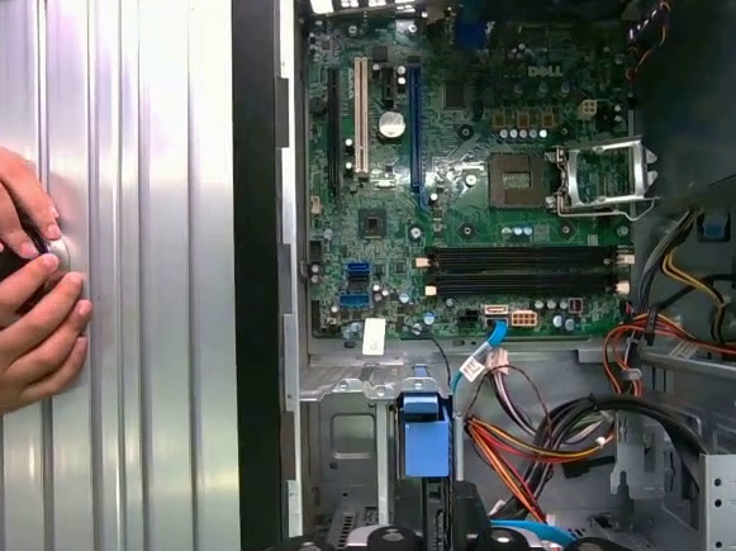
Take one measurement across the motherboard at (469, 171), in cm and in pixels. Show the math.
True size ≈ 22.6 cm
Edges: (469, 33), (469, 335)
Size in the image = 335 - 33 = 302 px
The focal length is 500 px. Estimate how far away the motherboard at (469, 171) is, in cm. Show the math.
Distance = focal length × true size / size in the image = 500 × 22.6 / 302 = 37.4 cm
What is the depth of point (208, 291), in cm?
39.7
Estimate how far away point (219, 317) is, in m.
0.398
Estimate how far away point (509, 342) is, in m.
0.390
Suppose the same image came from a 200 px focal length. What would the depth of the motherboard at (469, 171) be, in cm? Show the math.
Distance = focal length × true size / size in the image = 200 × 22.6 / 302 = 15.0 cm
